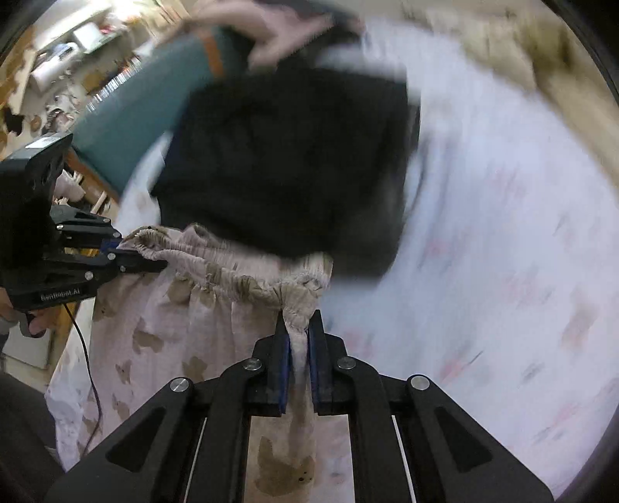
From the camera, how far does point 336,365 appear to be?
2.92 inches

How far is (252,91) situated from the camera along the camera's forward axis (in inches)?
6.81

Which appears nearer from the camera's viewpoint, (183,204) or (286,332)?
(286,332)

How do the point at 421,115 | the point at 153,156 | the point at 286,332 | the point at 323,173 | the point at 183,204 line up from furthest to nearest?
1. the point at 153,156
2. the point at 421,115
3. the point at 183,204
4. the point at 323,173
5. the point at 286,332

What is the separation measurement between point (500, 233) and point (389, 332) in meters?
0.132

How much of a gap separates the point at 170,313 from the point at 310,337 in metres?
0.116

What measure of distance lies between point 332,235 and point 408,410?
0.109 meters

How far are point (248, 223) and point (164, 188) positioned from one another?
0.336 feet

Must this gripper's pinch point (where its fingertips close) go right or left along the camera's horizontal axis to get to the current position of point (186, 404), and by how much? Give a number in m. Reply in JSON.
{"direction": "left", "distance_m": 0.035}

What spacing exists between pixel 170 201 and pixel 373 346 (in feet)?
0.656

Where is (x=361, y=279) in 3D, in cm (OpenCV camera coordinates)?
(4.8, 1.6, 18.0)

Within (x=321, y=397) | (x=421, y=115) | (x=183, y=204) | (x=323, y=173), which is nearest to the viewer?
(x=321, y=397)

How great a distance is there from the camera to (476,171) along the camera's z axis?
0.182m

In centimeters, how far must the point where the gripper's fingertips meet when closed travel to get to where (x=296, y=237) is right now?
5.3

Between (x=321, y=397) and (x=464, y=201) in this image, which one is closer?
(x=321, y=397)

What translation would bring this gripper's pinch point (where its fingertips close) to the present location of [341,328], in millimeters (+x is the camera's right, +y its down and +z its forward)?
(30, 15, 42)

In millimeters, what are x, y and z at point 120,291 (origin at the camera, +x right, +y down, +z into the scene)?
(-142, 25, 150)

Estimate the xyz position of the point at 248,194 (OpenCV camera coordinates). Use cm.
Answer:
(-3.3, -4.2, 14.9)

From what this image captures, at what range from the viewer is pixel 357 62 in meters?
0.374

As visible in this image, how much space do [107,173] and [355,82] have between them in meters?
0.432

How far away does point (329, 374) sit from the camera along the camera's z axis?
0.237 ft

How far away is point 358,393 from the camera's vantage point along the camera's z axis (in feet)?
0.197

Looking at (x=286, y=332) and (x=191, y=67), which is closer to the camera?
(x=286, y=332)

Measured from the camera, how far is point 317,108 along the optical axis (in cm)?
14.4

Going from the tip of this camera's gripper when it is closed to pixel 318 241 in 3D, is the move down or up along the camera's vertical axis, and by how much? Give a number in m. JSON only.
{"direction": "up", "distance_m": 0.048}

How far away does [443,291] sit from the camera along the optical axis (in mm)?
155

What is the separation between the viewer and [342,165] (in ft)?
0.435
